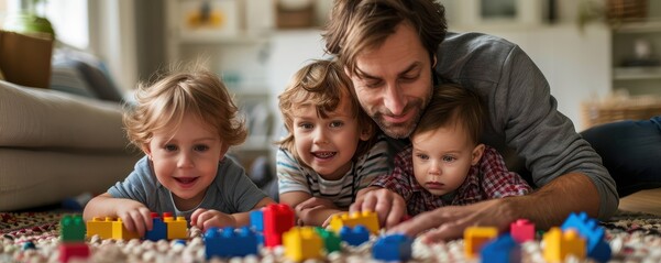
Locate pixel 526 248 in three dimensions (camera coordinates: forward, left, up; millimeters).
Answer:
(1227, -308, -183)

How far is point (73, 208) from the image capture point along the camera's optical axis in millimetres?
2344

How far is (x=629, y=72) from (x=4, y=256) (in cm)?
460

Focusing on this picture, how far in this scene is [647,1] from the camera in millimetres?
5149

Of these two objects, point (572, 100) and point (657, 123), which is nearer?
point (657, 123)

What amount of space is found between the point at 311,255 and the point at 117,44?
370 centimetres

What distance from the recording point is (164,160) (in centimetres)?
168

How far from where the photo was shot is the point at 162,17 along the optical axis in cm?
525

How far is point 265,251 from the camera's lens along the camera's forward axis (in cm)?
127

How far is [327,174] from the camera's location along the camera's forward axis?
184 cm

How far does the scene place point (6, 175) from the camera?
1988mm

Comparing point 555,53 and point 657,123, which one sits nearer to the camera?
point 657,123

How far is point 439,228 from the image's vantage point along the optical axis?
4.49 ft

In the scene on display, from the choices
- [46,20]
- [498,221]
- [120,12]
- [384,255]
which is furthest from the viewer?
[120,12]

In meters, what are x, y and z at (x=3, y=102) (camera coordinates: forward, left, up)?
(1.96, 0.82, 0.07)

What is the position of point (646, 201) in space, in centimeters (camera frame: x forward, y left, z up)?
(246, -100, -22)

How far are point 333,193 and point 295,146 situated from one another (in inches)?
6.0

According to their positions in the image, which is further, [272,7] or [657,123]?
[272,7]

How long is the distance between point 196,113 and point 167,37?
148 inches

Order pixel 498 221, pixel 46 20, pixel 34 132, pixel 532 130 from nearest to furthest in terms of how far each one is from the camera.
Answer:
pixel 498 221 < pixel 532 130 < pixel 34 132 < pixel 46 20

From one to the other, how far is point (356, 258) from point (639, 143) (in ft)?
3.98

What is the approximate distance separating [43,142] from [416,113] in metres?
1.10

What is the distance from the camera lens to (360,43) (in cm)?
159
